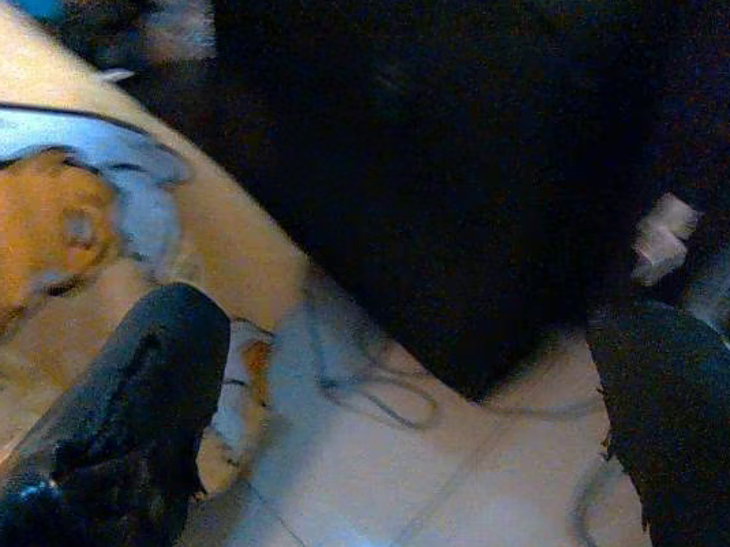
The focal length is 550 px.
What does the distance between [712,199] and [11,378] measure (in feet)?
2.339

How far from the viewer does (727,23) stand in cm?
54.4

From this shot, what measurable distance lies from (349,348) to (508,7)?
1.895 ft

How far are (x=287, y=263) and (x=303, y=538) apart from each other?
37.6 cm

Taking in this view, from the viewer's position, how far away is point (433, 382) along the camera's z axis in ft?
2.913

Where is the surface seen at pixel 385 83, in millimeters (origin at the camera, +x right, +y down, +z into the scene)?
(24, -221, 643)

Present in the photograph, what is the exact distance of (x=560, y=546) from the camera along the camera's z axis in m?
0.727

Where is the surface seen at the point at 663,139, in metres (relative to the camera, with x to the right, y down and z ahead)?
(0.347, -0.155, 0.635)

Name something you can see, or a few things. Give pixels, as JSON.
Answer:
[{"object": "big black bag", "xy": [449, 154]}, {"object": "loose cable", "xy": [370, 390]}]

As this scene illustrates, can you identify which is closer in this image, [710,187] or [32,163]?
[32,163]

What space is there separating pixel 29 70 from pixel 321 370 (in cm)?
60.2

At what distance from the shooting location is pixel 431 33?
570 millimetres

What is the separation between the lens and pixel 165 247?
491 millimetres

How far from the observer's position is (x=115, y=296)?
458 millimetres

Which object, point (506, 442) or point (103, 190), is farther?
point (506, 442)

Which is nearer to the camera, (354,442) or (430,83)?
(430,83)

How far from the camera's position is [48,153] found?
40.2cm

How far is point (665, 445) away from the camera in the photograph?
7.8cm
